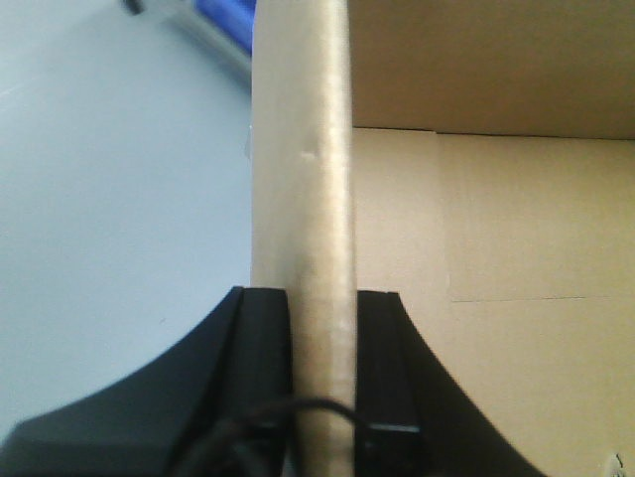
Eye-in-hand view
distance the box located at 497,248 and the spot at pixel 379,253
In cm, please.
roughly 11.9 centimeters
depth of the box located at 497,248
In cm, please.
roughly 44.4 centimeters
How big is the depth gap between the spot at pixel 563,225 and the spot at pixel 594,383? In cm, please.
roughly 10.8 centimeters
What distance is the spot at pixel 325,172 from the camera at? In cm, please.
roughly 10.5 centimeters
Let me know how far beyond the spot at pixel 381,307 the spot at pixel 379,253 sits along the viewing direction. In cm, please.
roughly 30.5 centimeters
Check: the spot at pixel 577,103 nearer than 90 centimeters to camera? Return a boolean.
true
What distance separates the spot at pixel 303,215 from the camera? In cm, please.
roughly 10.7 centimeters
